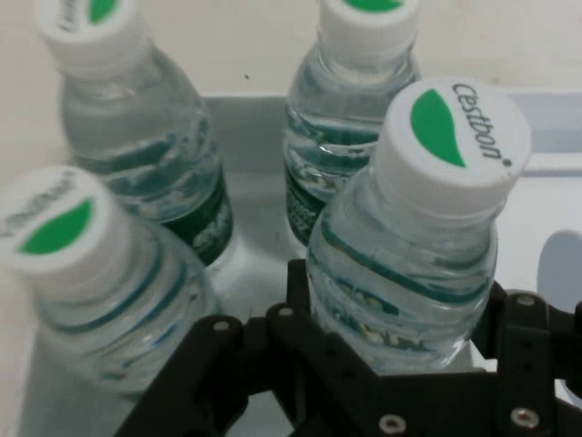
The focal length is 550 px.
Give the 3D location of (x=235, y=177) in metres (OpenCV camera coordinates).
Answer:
(-0.035, -0.026, 0.345)

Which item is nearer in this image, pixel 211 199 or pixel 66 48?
pixel 66 48

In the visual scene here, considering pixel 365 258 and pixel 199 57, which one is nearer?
pixel 365 258

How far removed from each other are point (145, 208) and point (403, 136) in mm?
135

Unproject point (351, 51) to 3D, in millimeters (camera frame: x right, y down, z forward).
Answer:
(19, -53, 174)

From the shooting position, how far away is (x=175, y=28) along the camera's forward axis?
417 millimetres

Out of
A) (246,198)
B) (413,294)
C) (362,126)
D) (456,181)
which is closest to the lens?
(456,181)

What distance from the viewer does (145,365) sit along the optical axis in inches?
7.01

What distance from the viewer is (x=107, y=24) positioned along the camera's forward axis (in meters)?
0.17

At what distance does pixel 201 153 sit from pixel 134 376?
0.09m

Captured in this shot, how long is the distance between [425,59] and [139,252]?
0.30 metres

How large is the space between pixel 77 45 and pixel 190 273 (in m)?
0.08

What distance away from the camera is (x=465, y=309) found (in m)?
0.15

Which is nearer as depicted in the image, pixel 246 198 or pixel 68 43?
pixel 68 43

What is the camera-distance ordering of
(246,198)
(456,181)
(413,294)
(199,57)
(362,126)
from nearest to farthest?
(456,181)
(413,294)
(362,126)
(246,198)
(199,57)

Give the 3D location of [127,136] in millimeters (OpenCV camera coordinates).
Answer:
(-58, -29, 195)

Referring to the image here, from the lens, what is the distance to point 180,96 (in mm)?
205

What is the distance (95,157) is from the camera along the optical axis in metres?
0.20

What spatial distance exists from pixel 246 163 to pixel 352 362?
237 mm

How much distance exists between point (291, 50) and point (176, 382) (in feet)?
1.08

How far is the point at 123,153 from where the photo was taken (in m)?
0.20

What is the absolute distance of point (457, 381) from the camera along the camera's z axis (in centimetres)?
11.3

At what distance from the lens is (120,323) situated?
161 mm
